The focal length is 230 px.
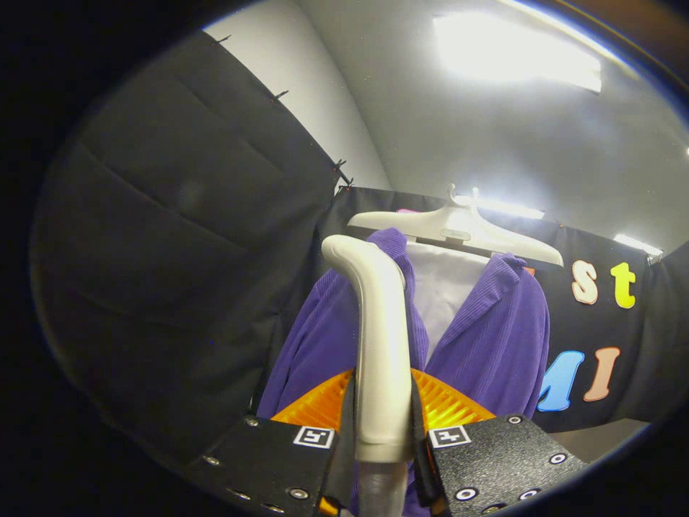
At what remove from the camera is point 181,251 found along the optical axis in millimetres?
573

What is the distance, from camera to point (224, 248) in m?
0.706

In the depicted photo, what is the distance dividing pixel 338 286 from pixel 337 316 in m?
0.049

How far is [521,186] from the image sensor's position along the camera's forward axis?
96.53 inches

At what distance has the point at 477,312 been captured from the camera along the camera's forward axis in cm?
22.4

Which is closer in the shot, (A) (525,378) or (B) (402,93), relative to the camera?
(A) (525,378)

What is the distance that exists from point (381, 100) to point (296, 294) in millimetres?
2672

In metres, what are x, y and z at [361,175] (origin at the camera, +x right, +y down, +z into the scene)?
(0.193, -1.279, 2.984)

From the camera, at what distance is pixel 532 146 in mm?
1723

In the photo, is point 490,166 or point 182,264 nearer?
point 182,264

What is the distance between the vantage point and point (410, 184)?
150.94 inches

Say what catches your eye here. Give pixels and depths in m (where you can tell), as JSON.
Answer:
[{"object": "garment steamer", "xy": [382, 345], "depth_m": 0.120}, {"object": "white hanger", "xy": [462, 228]}]

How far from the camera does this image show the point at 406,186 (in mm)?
3929

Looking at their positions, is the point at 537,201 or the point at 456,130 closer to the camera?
the point at 456,130

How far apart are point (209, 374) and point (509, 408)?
836mm

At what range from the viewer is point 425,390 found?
0.322ft

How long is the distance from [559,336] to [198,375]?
1302 mm

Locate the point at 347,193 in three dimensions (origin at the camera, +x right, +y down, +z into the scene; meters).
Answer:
(0.010, -0.434, 1.328)
